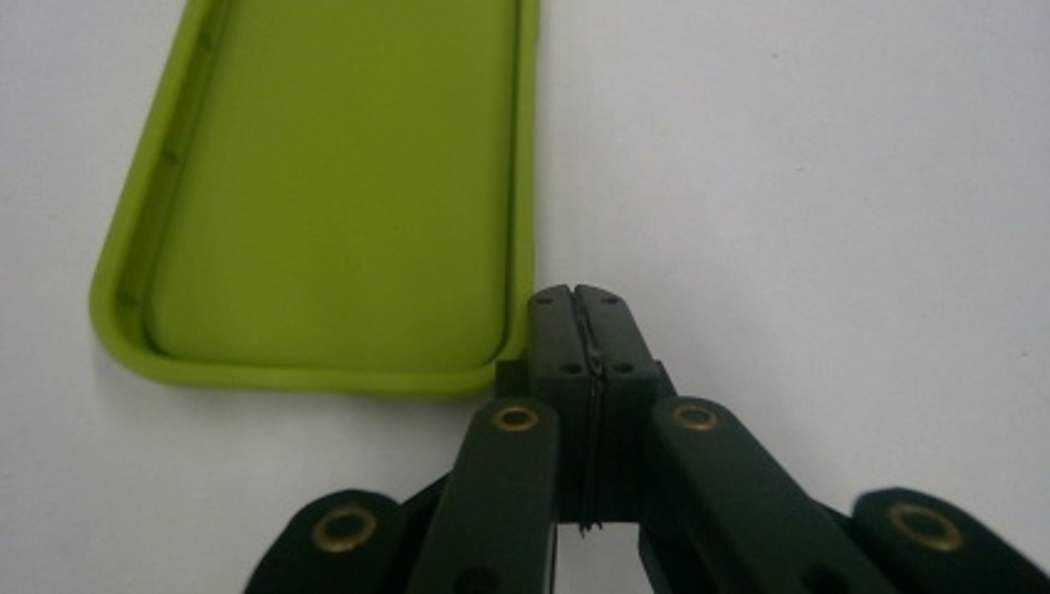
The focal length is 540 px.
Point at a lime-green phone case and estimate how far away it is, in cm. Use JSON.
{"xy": [315, 266], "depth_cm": 10.4}
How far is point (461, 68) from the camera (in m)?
0.130
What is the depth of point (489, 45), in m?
0.141
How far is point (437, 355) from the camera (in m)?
0.102
